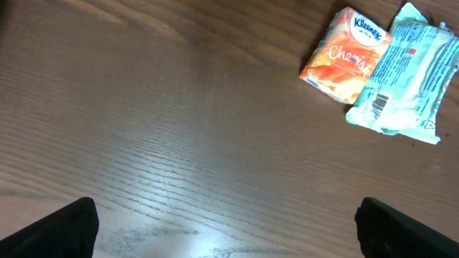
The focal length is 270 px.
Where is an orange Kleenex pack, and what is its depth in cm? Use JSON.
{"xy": [353, 46], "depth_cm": 24.0}
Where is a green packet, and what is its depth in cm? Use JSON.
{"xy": [394, 109], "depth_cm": 24.8}
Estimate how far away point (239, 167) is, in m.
0.275
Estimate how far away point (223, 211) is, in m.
0.278
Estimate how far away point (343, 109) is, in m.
0.278
